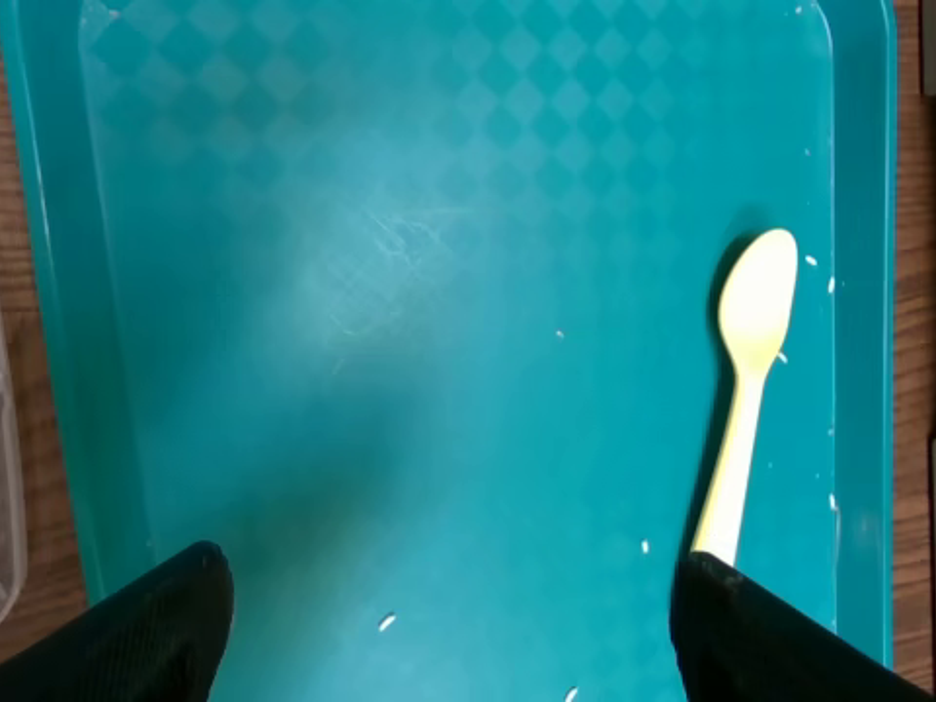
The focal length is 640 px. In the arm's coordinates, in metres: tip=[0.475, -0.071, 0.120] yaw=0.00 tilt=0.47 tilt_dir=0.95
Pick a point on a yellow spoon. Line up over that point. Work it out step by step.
Yellow spoon: pixel (757, 293)
Where the gripper would land: (347, 426)
Gap right in the picture ≈ 0.152 m
Gap up in the picture ≈ 0.046 m
Picture right, in the arm's axes = (cos(yaw), sin(yaw)) = (cos(0.00), sin(0.00)) = (1.000, 0.000)
Picture up, in the arm's axes = (-sin(yaw), cos(yaw)) = (0.000, 1.000)
Move = gap right · picture right + gap up · picture up = 0.152 · (1.000, 0.000) + 0.046 · (0.000, 1.000) = (0.152, 0.046) m
Goal = tip + move = (0.475, -0.071) + (0.152, 0.046) = (0.627, -0.025) m
Length of the move = √(0.152² + 0.046²) = 0.159 m
Lined up to begin with (within 0.02 m)? 0.159 ≥ 0.02, so no
